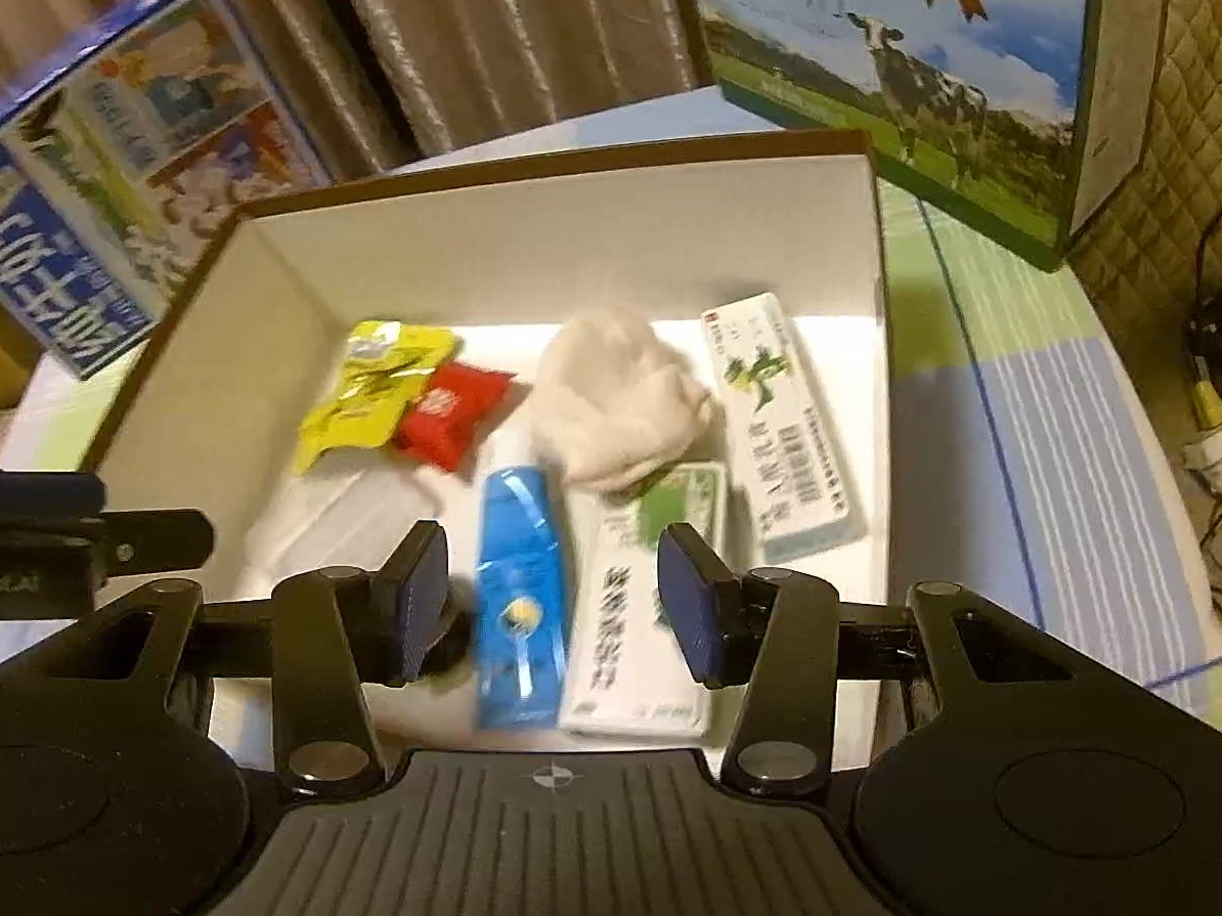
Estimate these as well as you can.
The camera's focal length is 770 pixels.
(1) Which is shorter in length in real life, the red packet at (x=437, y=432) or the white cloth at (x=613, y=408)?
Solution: red packet
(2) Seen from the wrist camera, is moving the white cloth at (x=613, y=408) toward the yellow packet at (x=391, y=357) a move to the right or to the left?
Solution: left
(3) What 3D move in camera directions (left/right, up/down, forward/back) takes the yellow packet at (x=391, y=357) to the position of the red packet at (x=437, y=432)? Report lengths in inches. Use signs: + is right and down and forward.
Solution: +1.5, +1.5, -2.5
